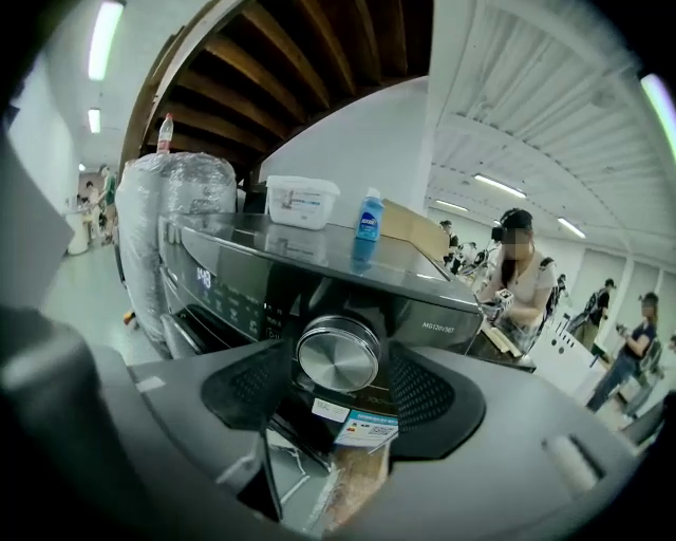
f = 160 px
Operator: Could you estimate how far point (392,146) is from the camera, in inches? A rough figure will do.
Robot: It's about 50 in away.
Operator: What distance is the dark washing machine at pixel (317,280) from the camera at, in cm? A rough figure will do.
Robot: Approximately 12 cm.
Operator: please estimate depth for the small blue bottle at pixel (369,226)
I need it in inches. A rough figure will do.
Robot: Somewhere near 14 in.
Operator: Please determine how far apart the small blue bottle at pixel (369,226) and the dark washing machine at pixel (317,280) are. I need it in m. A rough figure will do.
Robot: roughly 0.26 m
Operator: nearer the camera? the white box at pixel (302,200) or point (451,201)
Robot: I'd say the white box at pixel (302,200).
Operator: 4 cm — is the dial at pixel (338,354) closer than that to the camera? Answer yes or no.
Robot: No
